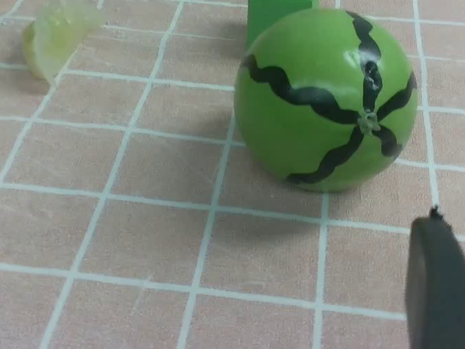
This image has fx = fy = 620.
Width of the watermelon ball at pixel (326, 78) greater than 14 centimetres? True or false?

false

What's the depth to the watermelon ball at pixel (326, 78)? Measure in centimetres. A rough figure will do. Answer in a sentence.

The watermelon ball at pixel (326, 78) is at a depth of 23 centimetres.

